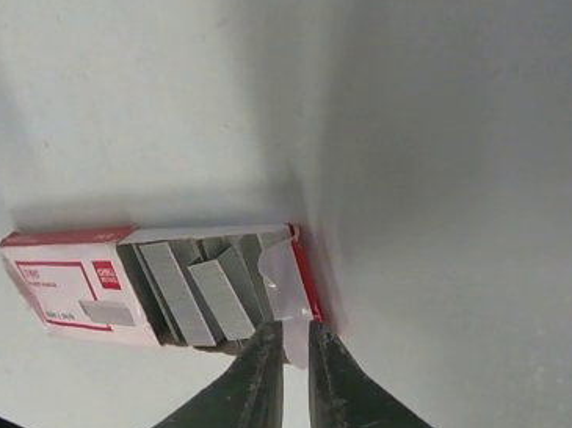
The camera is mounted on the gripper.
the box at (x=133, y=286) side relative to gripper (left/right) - Left
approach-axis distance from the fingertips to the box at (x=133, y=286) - 0.031 m
